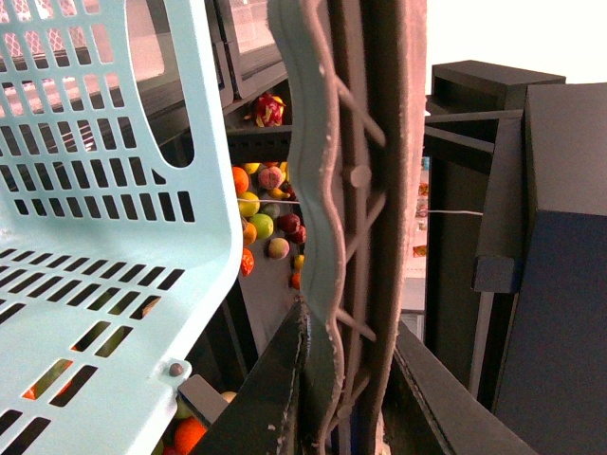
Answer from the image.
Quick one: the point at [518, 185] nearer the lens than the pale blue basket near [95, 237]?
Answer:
No.
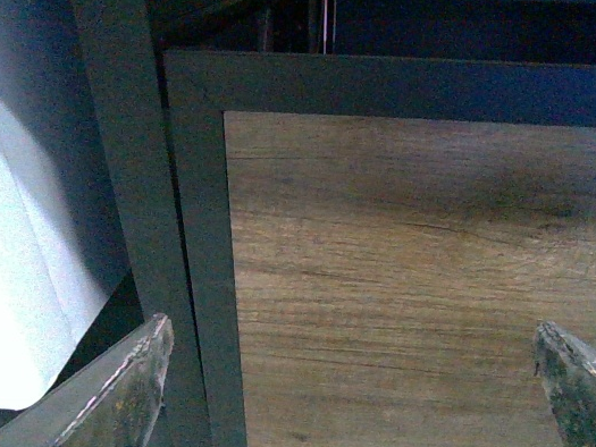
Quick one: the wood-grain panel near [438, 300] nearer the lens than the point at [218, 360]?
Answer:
Yes.
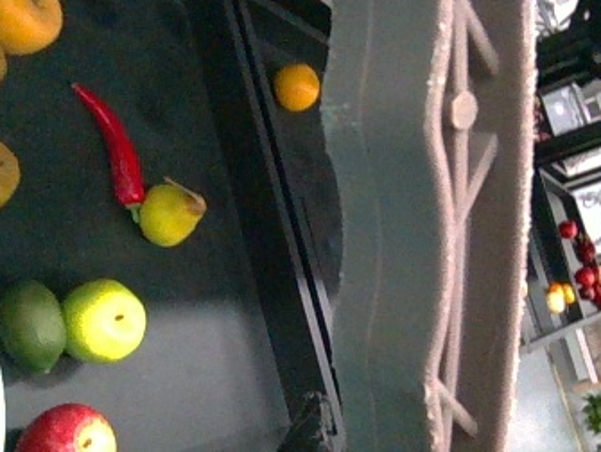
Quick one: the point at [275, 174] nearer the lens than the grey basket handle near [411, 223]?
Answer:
No.
